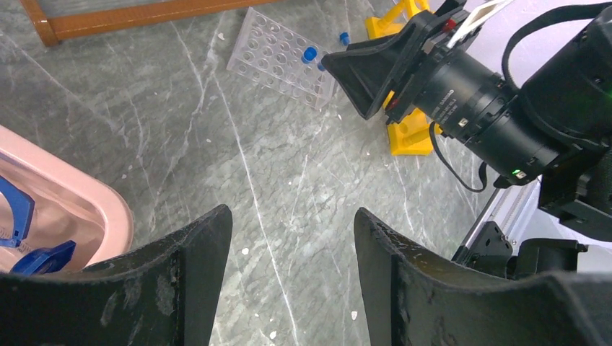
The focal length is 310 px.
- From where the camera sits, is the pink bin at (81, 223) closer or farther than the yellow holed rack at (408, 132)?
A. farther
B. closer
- B. closer
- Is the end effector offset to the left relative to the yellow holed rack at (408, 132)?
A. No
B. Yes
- B. Yes
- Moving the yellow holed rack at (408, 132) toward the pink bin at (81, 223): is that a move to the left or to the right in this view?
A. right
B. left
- B. left
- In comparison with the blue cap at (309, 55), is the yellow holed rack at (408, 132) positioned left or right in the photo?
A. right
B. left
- A. right
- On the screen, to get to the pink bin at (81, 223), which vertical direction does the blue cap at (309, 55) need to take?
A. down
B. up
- A. down
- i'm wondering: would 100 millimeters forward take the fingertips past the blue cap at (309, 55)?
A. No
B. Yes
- A. No
